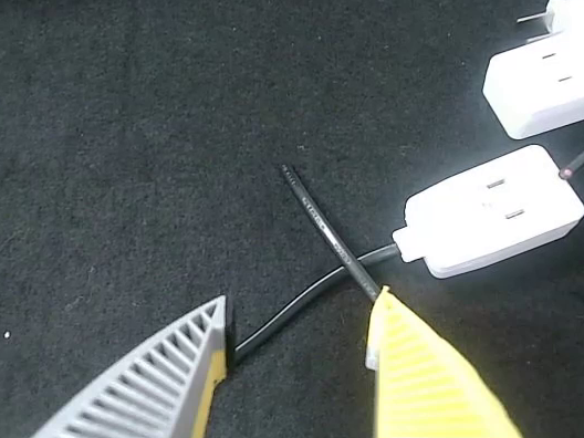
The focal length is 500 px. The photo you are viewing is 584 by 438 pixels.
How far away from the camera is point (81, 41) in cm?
24.4

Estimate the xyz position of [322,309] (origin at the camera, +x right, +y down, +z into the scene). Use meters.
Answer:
(0.011, 0.032, 0.180)

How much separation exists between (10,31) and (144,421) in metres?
0.24

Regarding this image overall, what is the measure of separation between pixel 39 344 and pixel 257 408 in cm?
8.6

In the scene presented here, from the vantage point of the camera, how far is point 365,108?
212 mm

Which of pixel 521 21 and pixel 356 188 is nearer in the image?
pixel 356 188

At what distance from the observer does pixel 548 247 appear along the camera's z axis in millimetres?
182

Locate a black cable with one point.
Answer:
(331, 240)

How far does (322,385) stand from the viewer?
0.17 m

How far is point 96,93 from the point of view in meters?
0.23

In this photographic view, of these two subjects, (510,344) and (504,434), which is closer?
(504,434)

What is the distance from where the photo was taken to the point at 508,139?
7.86 inches

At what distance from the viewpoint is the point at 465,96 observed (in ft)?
0.69

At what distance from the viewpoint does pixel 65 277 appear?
0.19 meters

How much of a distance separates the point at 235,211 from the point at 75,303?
0.232ft

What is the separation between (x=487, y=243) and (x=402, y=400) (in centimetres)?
8.4

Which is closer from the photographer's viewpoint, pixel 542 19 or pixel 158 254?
pixel 158 254

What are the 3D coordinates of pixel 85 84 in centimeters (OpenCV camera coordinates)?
(-9.7, -6.3, 23.3)
